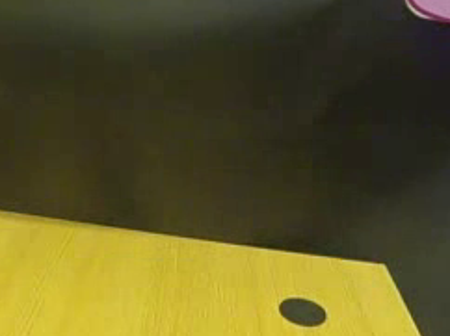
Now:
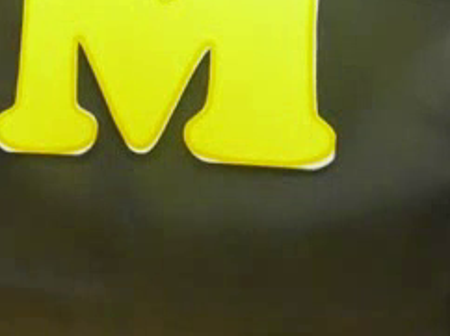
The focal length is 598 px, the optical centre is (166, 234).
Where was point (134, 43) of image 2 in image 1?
out of view
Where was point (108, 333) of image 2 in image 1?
out of view
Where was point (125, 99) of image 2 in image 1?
out of view
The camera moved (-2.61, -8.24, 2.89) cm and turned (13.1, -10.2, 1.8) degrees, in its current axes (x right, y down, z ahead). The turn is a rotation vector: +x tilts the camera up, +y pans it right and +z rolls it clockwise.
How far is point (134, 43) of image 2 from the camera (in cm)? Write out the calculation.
Match in image 1: out of view, so can't triangulate
Estimated depth ≈ 55.5 cm
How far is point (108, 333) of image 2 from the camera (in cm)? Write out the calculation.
Match in image 1: out of view, so can't triangulate
Estimated depth ≈ 66.7 cm
